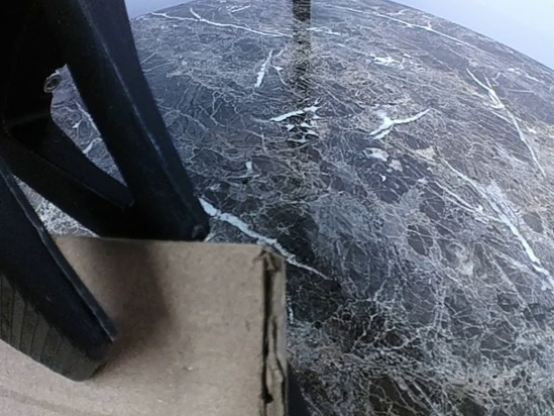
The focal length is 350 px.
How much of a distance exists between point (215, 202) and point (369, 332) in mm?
106

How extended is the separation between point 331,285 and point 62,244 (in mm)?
121

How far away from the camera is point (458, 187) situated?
19.4 cm

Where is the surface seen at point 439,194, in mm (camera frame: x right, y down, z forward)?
(97, -8, 191)

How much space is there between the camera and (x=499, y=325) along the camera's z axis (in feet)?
0.436

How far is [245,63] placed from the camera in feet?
1.032

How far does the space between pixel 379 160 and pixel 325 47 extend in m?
0.190

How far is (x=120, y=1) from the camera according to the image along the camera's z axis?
55 mm

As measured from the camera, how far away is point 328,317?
5.61 inches

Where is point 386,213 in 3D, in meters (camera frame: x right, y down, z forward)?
(0.060, 0.003, 0.182)

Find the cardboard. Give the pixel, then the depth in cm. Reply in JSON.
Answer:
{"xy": [171, 337], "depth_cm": 4.8}

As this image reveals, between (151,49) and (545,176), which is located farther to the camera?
(151,49)

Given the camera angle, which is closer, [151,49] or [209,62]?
[209,62]

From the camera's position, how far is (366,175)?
0.664ft

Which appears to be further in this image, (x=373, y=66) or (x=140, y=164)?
(x=373, y=66)

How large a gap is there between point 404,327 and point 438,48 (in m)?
0.348

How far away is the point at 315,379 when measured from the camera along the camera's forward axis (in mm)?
124

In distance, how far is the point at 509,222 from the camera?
173 mm
